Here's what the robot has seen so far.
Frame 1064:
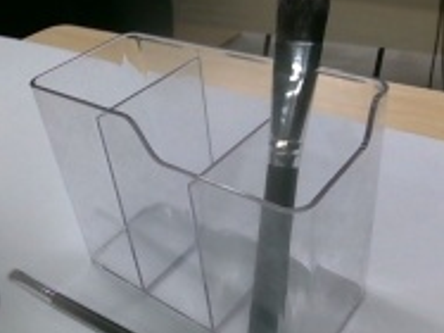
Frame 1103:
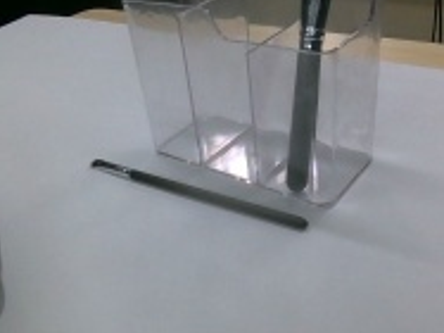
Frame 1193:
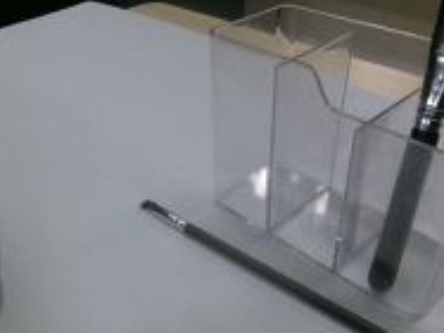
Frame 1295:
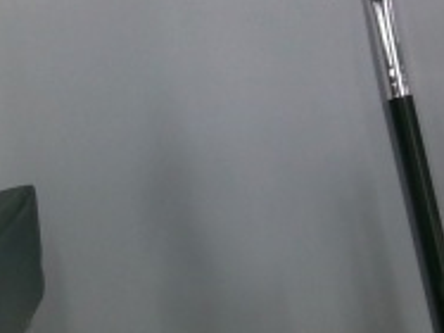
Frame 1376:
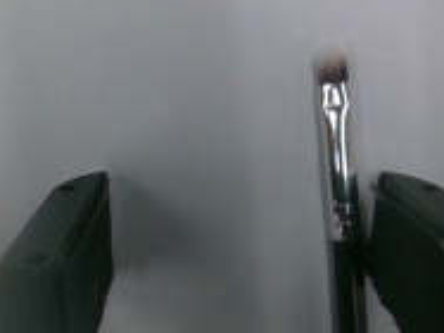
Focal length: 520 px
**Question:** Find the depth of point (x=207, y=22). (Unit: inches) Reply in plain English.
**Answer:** Roughly 3.9 inches.

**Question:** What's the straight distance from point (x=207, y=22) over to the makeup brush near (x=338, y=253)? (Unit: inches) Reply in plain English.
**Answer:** My estimate is 2.1 inches.

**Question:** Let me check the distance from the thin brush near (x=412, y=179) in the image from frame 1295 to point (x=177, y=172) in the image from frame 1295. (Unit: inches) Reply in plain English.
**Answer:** Looks like 2.3 inches.

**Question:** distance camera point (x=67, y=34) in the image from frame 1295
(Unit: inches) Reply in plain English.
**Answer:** Looks like 5.2 inches.

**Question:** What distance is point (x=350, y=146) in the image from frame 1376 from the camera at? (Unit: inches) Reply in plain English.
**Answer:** The depth is 4.1 inches.

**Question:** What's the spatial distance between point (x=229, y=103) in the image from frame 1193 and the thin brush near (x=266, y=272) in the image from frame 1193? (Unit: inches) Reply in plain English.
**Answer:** It's about 3.3 inches.

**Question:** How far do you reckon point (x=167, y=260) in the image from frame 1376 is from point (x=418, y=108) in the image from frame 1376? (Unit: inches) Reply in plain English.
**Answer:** roughly 2.3 inches

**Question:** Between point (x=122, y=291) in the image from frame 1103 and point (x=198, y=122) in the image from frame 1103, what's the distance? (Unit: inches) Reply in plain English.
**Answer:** I get 4.2 inches.

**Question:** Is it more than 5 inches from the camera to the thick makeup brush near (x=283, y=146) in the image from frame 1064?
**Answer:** Yep.

